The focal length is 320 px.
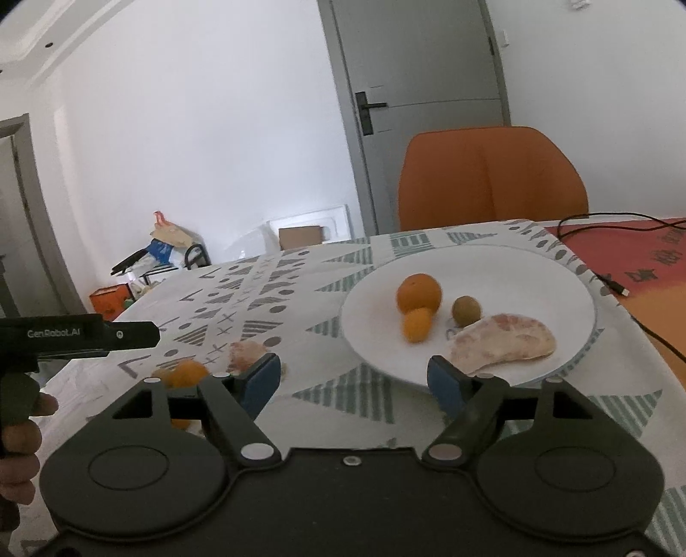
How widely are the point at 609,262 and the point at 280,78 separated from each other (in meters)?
1.678

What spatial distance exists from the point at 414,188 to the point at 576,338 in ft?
1.807

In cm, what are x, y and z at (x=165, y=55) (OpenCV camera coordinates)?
(-113.8, -139.1, 132.6)

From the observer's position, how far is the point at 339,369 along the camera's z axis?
247mm

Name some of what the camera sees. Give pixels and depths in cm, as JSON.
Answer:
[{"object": "white plate", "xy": [558, 274], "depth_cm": 24.2}, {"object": "small orange", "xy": [417, 325], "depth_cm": 24.9}, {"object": "kiwi", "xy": [466, 310], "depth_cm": 24.7}, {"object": "pomelo segment", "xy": [502, 340], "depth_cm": 21.0}]

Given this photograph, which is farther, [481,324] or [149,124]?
[149,124]

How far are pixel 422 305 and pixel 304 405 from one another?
12.5 cm

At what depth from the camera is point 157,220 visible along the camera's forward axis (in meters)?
1.739

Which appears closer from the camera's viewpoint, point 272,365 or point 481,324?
point 272,365

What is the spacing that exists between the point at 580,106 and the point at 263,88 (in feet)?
4.896

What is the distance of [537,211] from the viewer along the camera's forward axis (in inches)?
26.27

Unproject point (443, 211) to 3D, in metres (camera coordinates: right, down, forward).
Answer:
(0.203, -0.161, 0.680)

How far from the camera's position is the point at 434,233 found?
18.79 inches

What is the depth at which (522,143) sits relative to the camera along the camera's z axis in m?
0.657

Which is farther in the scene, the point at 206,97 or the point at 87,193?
the point at 87,193

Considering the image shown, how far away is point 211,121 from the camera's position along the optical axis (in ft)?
4.999

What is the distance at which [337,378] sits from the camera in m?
0.239

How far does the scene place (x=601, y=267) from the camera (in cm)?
30.4
